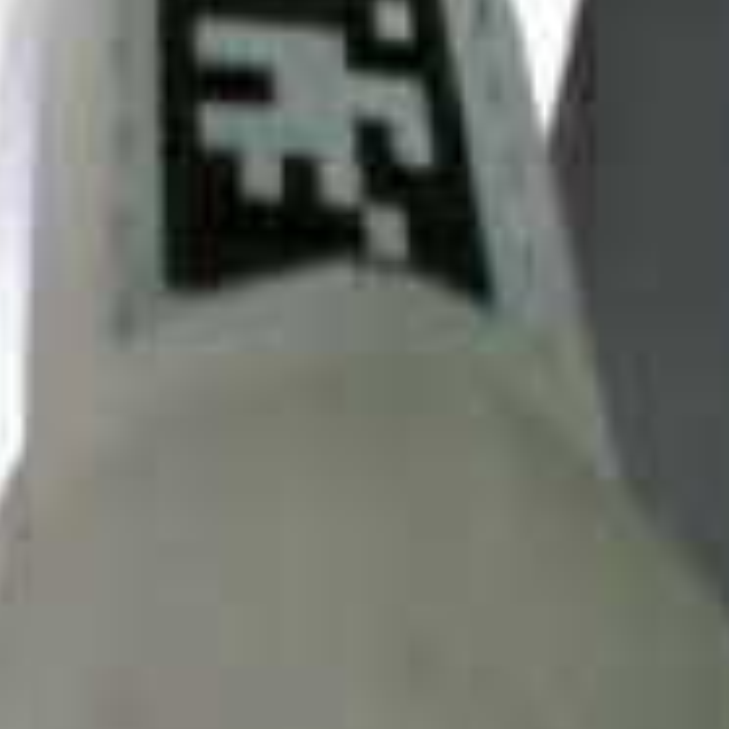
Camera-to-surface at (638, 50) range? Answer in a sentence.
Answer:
The depth at the surface at (638, 50) is 0.224 m.
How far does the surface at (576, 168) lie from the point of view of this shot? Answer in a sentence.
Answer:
As far as I can tell, the surface at (576, 168) is 0.229 m from the camera.
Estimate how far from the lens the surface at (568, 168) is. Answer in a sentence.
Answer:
In this image, the depth of the surface at (568, 168) is roughly 0.229 m.
